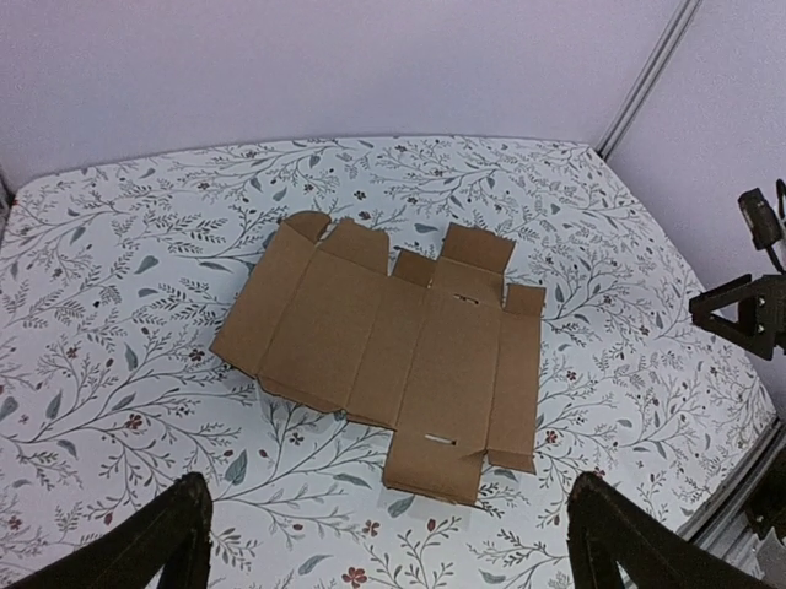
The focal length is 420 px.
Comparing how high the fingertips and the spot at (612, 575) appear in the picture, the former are higher.
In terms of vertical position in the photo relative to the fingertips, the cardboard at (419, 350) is further up.
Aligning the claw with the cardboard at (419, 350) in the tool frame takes 3.0 centimeters right and 15.4 centimeters down.
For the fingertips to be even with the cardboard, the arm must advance 30.5 centimeters.
